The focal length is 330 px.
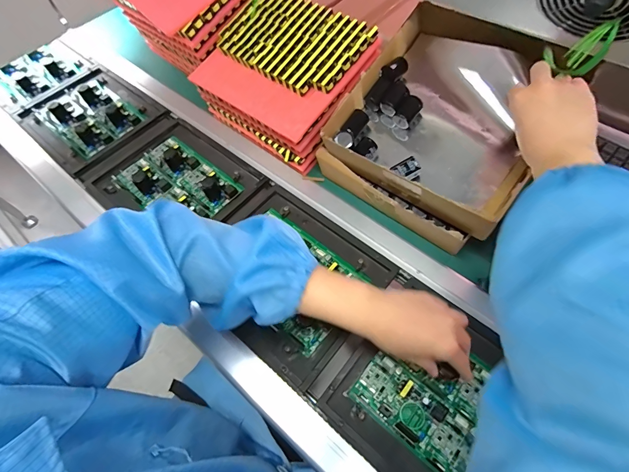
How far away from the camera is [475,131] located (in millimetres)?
506

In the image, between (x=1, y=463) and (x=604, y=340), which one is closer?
(x=1, y=463)

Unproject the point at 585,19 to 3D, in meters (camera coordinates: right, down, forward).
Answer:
(0.264, -0.211, 0.322)

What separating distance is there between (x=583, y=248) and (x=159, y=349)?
1.309m

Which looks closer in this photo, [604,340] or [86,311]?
[604,340]

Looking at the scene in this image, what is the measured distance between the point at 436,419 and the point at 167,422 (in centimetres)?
31.9

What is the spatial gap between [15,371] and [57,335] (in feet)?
0.108

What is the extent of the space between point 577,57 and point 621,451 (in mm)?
345

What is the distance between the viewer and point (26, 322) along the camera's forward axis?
231 millimetres

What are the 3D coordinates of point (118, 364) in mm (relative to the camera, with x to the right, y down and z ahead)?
(-178, 117, 300)

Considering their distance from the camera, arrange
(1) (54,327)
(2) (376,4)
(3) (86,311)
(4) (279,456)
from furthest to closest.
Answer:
(2) (376,4) → (4) (279,456) → (3) (86,311) → (1) (54,327)

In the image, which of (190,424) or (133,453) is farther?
(190,424)

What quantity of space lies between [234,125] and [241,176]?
114 mm

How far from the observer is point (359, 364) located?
1.506ft

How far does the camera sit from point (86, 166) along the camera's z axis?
661 mm

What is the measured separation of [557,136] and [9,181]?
7.468 feet

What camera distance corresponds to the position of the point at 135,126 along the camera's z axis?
713 millimetres

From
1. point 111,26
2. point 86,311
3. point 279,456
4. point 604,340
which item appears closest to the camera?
point 604,340

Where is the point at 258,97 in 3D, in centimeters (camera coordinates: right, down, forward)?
(-9.7, -24.1, 57.4)

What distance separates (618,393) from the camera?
193mm

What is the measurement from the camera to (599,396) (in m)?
0.197

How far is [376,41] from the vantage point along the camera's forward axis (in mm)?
560

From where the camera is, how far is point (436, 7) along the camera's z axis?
0.526m
